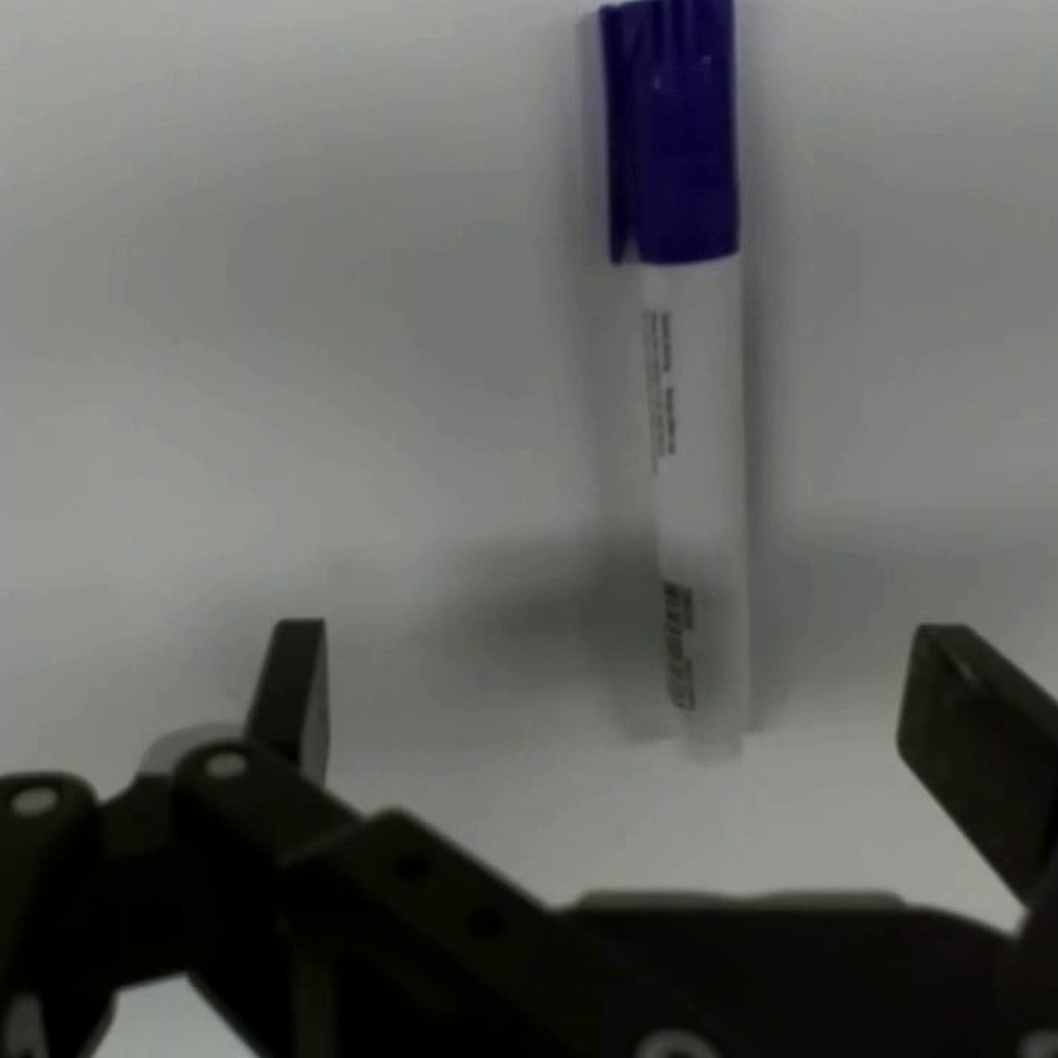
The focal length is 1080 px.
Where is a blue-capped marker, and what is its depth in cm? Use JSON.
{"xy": [698, 207], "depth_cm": 16.2}
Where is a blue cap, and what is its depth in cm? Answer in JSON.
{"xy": [653, 115], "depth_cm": 15.8}
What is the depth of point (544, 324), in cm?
18.0
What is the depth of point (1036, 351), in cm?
18.3
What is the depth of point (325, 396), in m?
0.185
